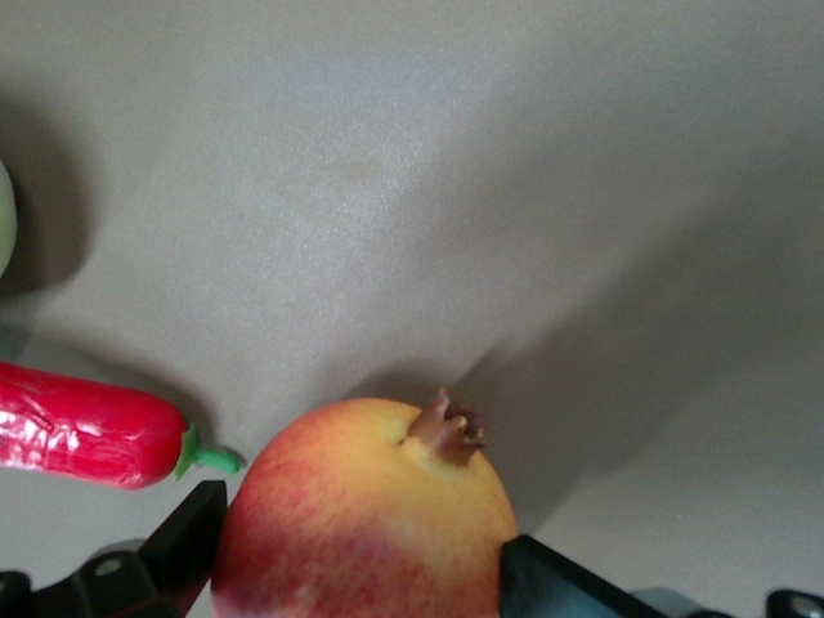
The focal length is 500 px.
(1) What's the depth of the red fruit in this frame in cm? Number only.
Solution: 11.4
